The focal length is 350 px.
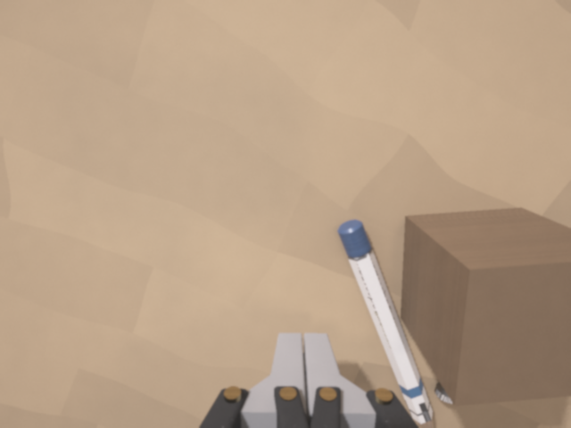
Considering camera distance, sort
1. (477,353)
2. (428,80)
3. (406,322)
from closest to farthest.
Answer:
(477,353)
(428,80)
(406,322)

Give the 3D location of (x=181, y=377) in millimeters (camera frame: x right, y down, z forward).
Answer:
(-46, 72, 155)

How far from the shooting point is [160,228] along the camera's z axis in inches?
5.25

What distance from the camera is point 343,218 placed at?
0.14 m

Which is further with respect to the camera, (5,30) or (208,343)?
(208,343)

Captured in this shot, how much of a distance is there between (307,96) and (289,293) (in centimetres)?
7.7

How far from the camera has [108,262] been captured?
136 millimetres

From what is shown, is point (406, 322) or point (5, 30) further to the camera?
point (406, 322)

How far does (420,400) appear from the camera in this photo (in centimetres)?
15.3

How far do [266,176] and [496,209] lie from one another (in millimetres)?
90

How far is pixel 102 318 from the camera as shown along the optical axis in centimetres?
14.4

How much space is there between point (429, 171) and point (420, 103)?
0.082 feet

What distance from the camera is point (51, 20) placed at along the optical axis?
4.36 inches

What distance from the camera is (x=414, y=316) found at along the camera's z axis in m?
0.13

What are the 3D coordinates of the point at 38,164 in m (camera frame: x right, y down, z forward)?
(-0.087, -0.017, 0.124)

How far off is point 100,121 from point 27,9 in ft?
0.12

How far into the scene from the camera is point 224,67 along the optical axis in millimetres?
117
